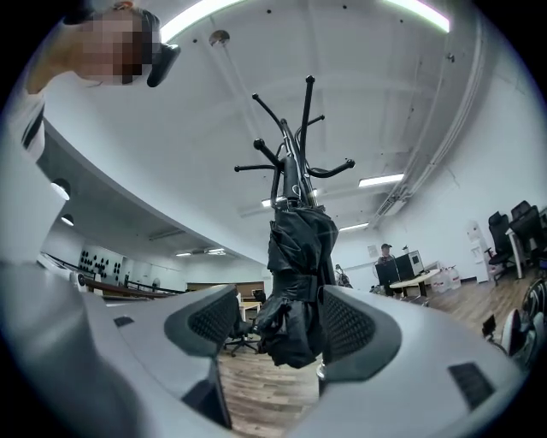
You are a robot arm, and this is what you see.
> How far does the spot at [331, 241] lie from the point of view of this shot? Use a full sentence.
The camera sees the spot at [331, 241] at a depth of 16.8 cm.
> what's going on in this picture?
a gripper's two jaws are on either side of a bundle of black fabric in front of a black coat stand, with an office-like room behind and a person with a blurred face at the upper left.
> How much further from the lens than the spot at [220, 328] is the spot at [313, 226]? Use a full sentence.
Behind the spot at [220, 328], at a greater camera distance, sits the spot at [313, 226], by 10.0 cm.
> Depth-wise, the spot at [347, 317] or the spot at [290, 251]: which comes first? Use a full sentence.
Of the spot at [290, 251] and the spot at [347, 317], the one nearer the lens is the spot at [347, 317].
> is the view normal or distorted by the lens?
it's a wide fisheye view, with curved lines and dark corners.
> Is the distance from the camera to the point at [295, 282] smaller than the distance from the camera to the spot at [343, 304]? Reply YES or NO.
NO
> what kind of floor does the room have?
it looks like a wood-plank floor.
